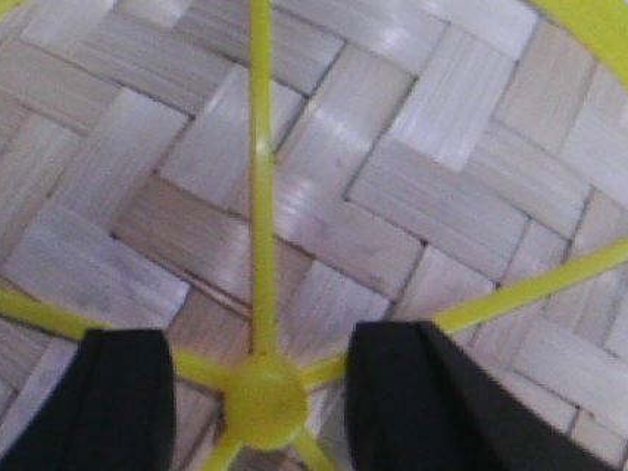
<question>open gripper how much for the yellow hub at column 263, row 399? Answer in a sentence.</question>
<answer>My estimate is 1.4 cm.</answer>
